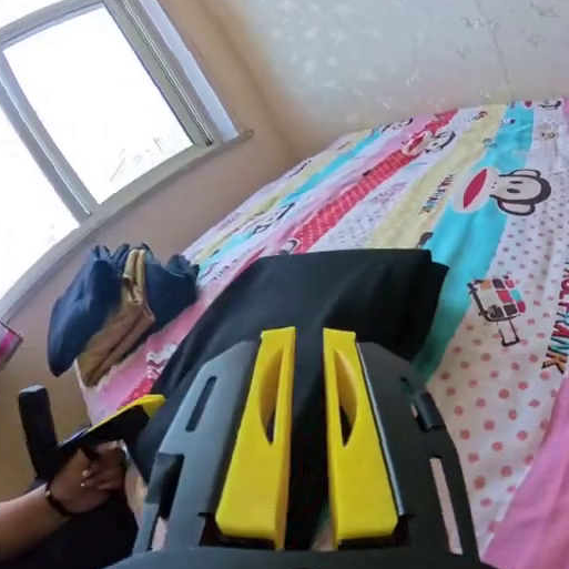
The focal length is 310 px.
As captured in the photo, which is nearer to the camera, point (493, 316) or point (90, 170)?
point (493, 316)

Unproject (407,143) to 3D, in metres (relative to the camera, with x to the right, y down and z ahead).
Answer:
(0.395, -0.480, 0.942)

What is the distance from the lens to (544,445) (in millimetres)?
151

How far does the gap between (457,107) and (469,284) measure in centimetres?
124.8

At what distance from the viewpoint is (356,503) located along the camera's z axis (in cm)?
5.5

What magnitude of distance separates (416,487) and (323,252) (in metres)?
0.353

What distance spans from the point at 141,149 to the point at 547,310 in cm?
181.9

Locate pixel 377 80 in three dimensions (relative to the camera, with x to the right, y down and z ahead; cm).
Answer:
(41.7, -98.7, 129.3)

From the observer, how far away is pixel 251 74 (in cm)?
169.0

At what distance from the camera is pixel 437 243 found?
402mm

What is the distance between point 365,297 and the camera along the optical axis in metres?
0.265

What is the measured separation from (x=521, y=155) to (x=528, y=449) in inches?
25.71

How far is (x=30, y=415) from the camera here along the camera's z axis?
27.8cm

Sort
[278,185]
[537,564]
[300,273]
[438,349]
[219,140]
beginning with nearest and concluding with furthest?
[537,564] < [438,349] < [300,273] < [278,185] < [219,140]

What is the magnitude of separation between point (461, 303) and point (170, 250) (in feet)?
4.583

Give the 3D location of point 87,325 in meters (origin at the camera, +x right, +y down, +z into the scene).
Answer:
(-0.418, 0.070, 0.580)

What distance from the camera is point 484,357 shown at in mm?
232

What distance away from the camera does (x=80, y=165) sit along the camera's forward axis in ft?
4.345

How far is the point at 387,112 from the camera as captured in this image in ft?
4.501

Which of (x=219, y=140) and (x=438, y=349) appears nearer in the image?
(x=438, y=349)

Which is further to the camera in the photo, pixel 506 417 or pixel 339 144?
pixel 339 144

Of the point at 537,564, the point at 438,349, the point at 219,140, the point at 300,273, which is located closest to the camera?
the point at 537,564

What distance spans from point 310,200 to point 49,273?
44.75 inches
